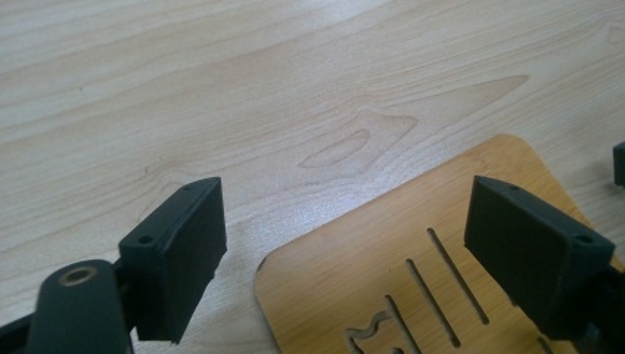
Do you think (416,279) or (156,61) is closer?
(416,279)

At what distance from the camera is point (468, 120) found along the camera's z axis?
0.513ft

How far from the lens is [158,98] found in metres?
0.144

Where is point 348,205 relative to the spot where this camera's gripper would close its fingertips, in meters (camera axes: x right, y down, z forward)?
(0.005, 0.005, 0.023)

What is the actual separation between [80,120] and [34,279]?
6.6 cm

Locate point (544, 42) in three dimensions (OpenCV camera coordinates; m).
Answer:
(0.130, -0.076, 0.179)

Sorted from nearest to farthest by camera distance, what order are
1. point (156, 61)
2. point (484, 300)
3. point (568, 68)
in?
point (484, 300) < point (156, 61) < point (568, 68)

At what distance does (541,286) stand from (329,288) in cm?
7.3

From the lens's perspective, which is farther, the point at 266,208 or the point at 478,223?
the point at 266,208

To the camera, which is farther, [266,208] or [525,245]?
[266,208]

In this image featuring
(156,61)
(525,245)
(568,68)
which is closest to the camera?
(525,245)

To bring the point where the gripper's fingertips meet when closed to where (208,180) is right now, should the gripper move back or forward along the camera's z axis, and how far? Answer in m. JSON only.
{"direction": "back", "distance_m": 0.021}

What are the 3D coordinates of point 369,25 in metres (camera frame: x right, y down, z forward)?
(0.030, -0.081, 0.170)

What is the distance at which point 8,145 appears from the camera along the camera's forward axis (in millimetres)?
131

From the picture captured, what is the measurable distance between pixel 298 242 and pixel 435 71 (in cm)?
11.2

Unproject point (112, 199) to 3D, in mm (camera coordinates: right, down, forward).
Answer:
(-81, 9, 128)

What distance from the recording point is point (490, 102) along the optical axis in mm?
161

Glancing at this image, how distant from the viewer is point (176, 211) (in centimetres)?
7.4

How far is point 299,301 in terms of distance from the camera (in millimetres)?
119

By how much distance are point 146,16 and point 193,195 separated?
0.411ft

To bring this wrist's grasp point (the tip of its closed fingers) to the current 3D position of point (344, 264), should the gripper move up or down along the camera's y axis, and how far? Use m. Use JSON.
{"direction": "down", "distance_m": 0.027}

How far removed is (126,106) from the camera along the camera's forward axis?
141 millimetres

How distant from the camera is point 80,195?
5.00 inches

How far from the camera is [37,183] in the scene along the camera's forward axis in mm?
127

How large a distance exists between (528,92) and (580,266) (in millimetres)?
138

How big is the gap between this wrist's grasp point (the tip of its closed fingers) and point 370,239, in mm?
28
